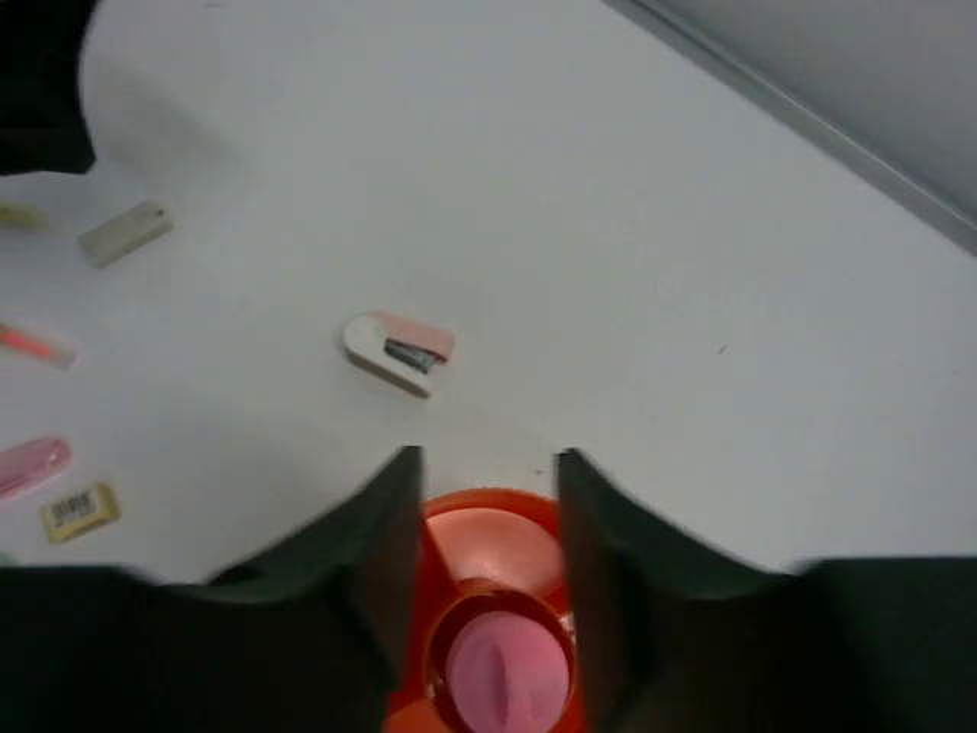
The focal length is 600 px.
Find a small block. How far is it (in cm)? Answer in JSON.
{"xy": [147, 220], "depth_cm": 39.2}
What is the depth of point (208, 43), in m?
0.450
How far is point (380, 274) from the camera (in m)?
0.414
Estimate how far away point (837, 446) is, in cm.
42.9
